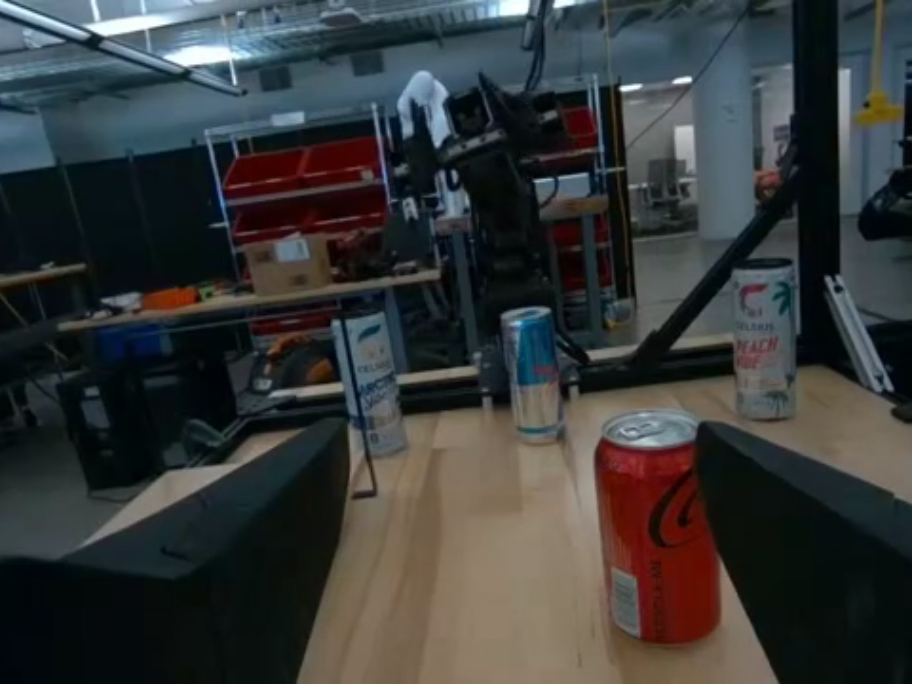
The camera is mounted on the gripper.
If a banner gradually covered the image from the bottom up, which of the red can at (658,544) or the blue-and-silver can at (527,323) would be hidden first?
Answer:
The red can.
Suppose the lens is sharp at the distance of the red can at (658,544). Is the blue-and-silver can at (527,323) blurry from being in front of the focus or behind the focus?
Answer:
Behind the focus.
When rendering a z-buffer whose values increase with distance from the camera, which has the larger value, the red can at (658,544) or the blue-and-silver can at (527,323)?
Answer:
The blue-and-silver can.
